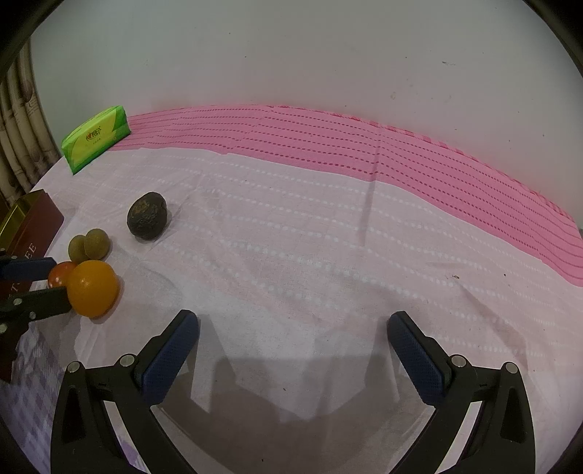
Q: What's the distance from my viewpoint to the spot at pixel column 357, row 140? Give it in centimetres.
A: about 22.4 cm
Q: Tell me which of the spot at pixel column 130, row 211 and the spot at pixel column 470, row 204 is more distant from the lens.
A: the spot at pixel column 470, row 204
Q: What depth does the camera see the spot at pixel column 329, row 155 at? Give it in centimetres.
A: about 20.3 cm
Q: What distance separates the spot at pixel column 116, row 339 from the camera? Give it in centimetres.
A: about 9.8 cm
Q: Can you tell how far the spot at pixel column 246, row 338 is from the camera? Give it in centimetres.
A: about 10.6 cm
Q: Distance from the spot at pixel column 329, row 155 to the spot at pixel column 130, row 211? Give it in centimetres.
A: about 18.3 cm
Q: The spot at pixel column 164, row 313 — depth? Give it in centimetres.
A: about 11.2 cm
